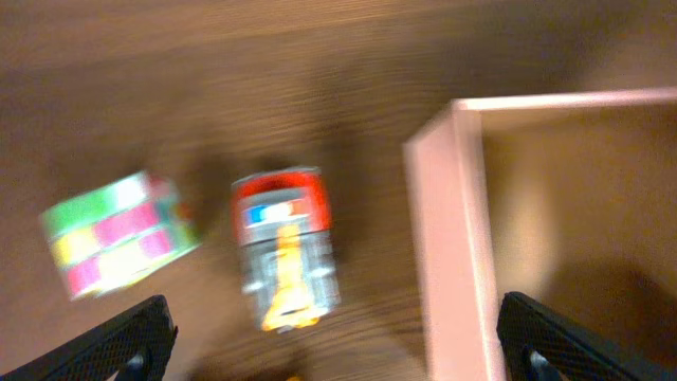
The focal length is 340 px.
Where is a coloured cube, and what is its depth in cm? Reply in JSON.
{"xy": [116, 233], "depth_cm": 20.7}
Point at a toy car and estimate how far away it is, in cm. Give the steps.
Pixel: (284, 249)
Opposite edges: (275, 170), (298, 327)
Size in pixels = sqrt((298 - 275)**2 + (327 - 170)**2) = 159 px
Physical size ~ 9.8 cm
Distance from the camera = focal length * physical size / size in pixels = 340 * 9.8 / 159 = 21.0 cm
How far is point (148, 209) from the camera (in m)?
0.211
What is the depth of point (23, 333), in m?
0.247
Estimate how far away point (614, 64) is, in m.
0.316
